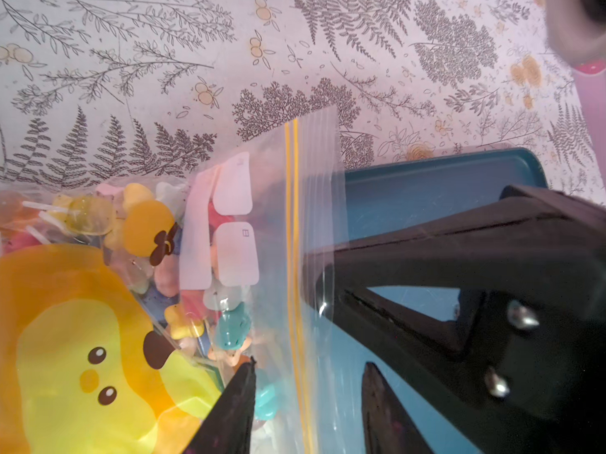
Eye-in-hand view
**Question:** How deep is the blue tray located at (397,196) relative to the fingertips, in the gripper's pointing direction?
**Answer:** Roughly 0.176 metres

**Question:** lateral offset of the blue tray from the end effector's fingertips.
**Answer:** 0.080 metres right

